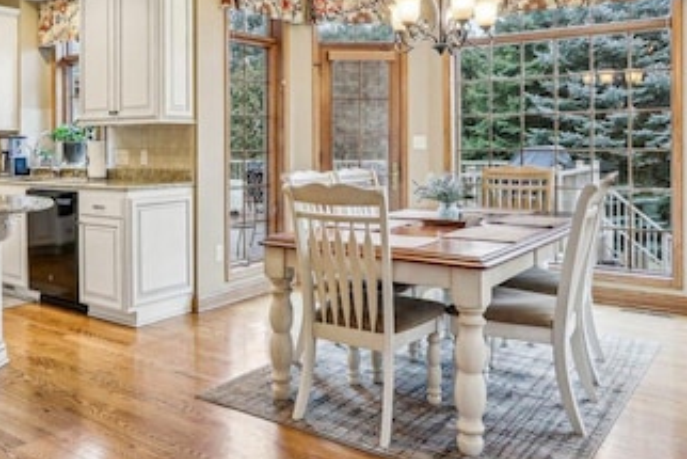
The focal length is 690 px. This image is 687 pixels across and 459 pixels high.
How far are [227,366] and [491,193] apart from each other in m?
1.98

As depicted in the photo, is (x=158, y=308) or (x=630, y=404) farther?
(x=158, y=308)

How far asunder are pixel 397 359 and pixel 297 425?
99 centimetres

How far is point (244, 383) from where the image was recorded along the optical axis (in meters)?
3.34

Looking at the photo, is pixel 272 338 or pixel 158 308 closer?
pixel 272 338

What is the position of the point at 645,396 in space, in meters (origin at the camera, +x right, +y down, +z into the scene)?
(1.30, 0.71, 3.41)

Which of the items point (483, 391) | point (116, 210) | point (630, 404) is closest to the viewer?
point (483, 391)

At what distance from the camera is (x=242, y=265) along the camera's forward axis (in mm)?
5165

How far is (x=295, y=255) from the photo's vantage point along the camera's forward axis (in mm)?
3062

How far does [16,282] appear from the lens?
4899mm

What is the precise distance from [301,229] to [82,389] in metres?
1.31

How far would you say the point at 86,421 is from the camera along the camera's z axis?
283cm

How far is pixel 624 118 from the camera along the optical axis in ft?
16.6

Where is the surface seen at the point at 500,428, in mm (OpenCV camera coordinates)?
(592, 763, 2975)

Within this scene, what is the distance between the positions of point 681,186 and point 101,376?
12.4ft

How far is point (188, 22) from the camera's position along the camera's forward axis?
14.4 ft

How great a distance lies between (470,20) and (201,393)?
7.18ft

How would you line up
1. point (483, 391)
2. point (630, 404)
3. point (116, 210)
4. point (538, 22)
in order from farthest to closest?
point (538, 22) → point (116, 210) → point (630, 404) → point (483, 391)

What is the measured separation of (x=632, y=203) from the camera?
5143 mm

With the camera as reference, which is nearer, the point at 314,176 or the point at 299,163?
the point at 314,176

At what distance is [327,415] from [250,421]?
32cm

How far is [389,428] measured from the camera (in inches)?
108

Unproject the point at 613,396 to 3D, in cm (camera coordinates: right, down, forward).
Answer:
(115, 71, 337)
